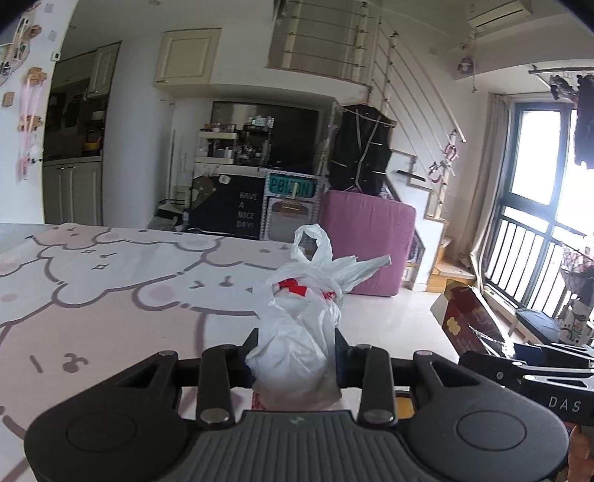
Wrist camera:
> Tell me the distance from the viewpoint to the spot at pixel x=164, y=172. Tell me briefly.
The camera is 2.22 m from the spot at pixel x=164, y=172.
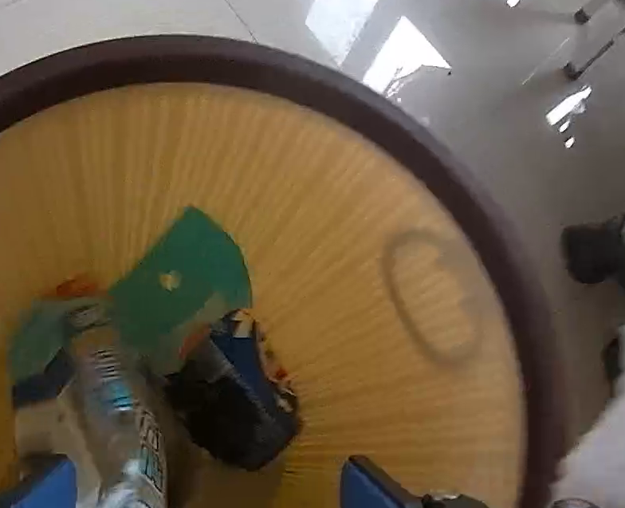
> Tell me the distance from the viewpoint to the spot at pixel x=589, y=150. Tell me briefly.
The camera is 1.04 m from the spot at pixel x=589, y=150.
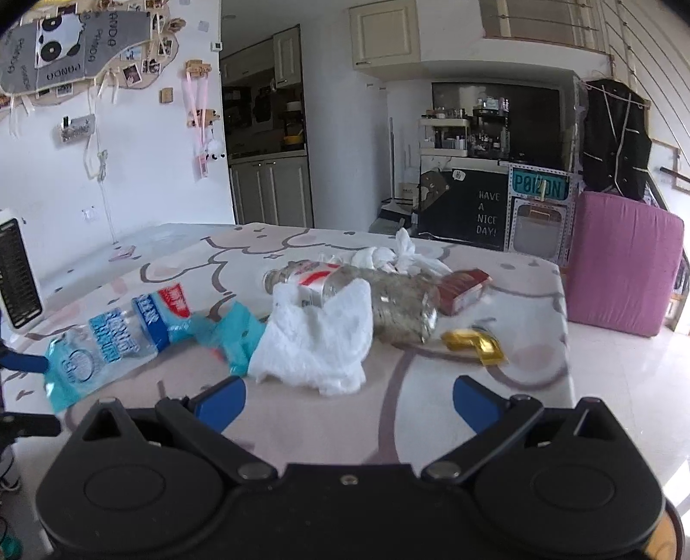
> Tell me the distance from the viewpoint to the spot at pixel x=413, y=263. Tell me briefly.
The camera is 0.43 m from the spot at pixel x=413, y=263.
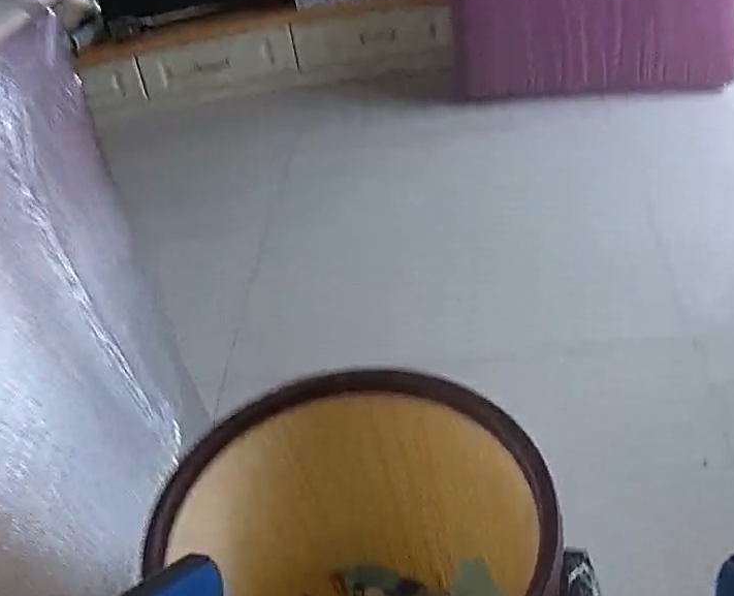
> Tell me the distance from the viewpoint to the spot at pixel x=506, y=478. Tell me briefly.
The camera is 0.47 m from the spot at pixel x=506, y=478.
